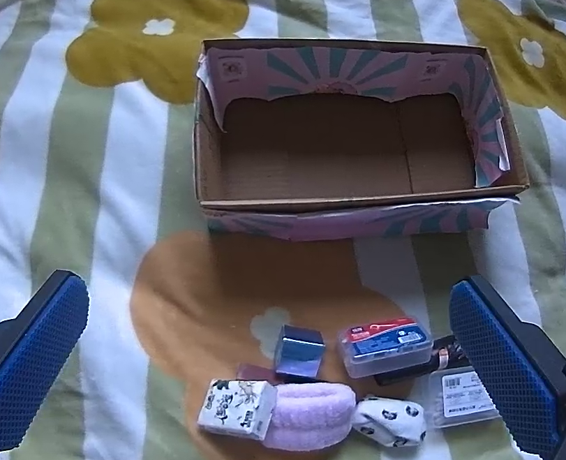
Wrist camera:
What distance separates the spot at pixel column 19, row 30 from the camera? -> Roughly 478 mm.
What distance separates the spot at pixel column 222, row 134 from the camera? -> Roughly 434 mm.
Is the spot at pixel column 547, row 361 nearer the camera than the spot at pixel column 252, row 290, or is it the reverse? -> The spot at pixel column 547, row 361.
What distance separates the spot at pixel column 299, row 75 from the spot at pixel column 19, row 30? -> Roughly 411 mm.
If I'm looking through this camera, how far away is the spot at pixel column 366, row 267? -> Roughly 416 mm.
I need to know if the spot at pixel column 51, row 223 is closer than 900 mm to the camera. Write 1 for yes and 0 for no. -> 1
The spot at pixel column 299, row 75 — depth? -> Roughly 426 mm.
Based on this photo, what's the distance between the spot at pixel column 222, row 134 and the spot at pixel column 547, row 361? -> Roughly 399 mm.
